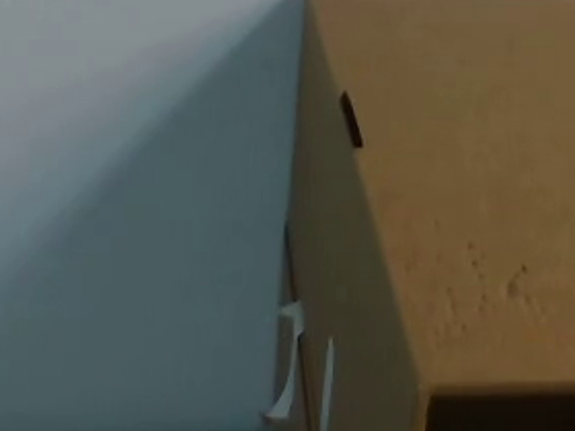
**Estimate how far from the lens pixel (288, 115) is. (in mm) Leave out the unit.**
642

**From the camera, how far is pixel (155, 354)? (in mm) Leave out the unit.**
718

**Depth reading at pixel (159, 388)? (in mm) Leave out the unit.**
731

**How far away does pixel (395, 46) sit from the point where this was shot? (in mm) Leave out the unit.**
556

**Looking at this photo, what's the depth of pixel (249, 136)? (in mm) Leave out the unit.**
647

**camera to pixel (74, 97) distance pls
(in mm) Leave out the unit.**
631

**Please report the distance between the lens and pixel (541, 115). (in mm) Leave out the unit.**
499

